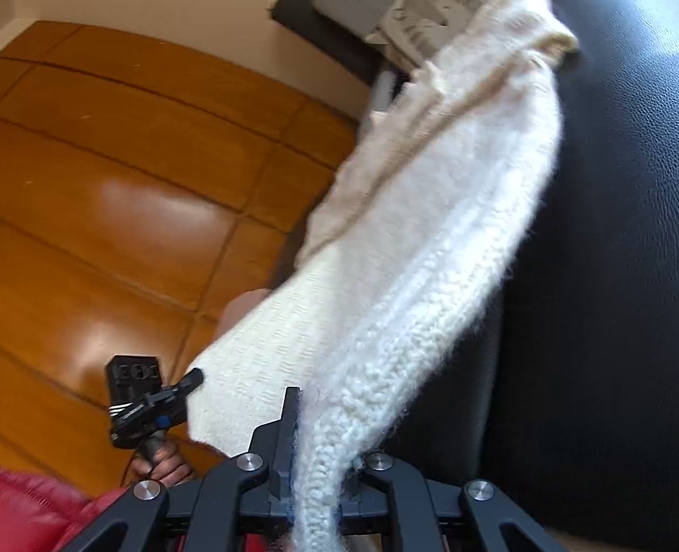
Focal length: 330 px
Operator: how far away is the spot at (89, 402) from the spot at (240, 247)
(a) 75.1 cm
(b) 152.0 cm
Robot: (a)
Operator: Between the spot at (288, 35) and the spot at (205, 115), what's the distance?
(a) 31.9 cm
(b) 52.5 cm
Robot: (b)
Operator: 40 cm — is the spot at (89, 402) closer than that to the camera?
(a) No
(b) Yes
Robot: (a)
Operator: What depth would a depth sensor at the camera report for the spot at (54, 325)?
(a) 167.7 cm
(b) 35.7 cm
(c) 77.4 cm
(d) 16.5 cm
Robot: (c)
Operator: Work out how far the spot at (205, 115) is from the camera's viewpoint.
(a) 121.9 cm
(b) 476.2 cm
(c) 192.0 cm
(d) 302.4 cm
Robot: (a)
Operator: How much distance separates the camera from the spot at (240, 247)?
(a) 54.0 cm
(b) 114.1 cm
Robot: (b)
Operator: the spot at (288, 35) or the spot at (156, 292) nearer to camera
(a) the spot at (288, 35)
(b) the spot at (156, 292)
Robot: (b)
